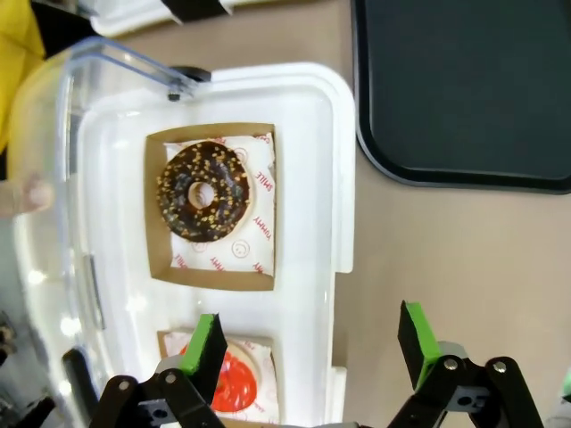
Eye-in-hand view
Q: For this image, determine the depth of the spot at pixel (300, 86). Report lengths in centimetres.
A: 26.5 cm
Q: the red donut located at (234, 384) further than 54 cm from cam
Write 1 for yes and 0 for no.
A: 0
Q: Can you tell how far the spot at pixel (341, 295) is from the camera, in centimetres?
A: 30.0 cm
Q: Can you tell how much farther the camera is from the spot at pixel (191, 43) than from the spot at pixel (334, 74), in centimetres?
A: 4.6 cm
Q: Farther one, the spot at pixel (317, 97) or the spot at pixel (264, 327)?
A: The spot at pixel (264, 327)
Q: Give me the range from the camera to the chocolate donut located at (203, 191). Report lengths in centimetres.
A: 29.1 cm
